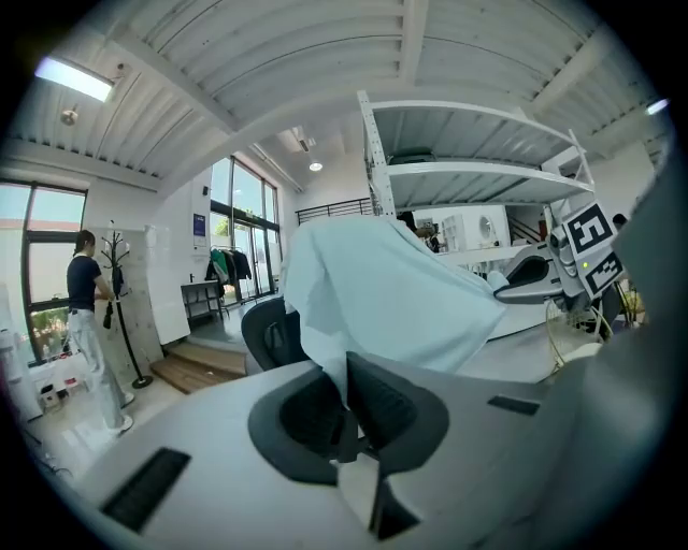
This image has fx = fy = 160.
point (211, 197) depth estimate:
10 feet
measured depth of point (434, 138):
3 feet
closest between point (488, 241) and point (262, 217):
point (488, 241)
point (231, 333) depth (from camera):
7 feet
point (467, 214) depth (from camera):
13 feet
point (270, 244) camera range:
19 feet
